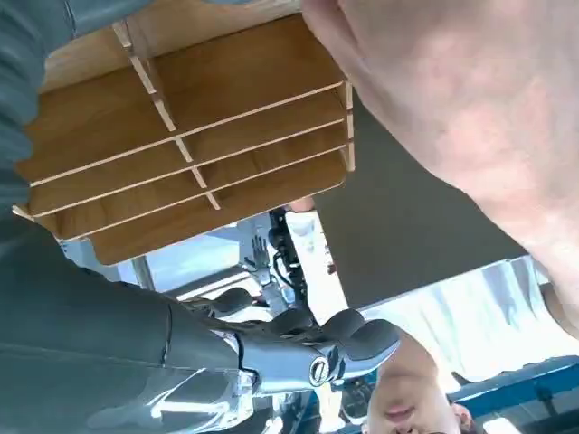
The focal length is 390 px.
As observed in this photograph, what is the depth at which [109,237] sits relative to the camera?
30.7 cm

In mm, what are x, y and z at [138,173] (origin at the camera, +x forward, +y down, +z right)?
(254, -28, -97)

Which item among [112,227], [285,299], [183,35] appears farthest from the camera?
[285,299]

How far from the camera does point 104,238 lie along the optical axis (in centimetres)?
30.6

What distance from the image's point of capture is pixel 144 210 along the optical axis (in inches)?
11.22

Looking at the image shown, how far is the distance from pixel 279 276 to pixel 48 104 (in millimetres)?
2012

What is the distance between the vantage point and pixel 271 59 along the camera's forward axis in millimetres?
239

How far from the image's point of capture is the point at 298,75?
235mm

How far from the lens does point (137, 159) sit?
0.837 ft

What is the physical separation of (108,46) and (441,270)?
291 mm

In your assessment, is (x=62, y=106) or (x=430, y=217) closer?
(x=62, y=106)

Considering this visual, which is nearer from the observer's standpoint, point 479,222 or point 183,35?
point 183,35

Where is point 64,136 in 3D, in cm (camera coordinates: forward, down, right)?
(23.6, -4.9, -13.5)

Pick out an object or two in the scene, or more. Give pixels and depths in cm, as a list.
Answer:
- box (184, 136): 24.4 cm

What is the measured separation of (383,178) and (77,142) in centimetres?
26.8

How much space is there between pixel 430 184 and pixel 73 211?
304 mm

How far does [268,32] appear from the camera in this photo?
0.806ft

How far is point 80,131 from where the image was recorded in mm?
236
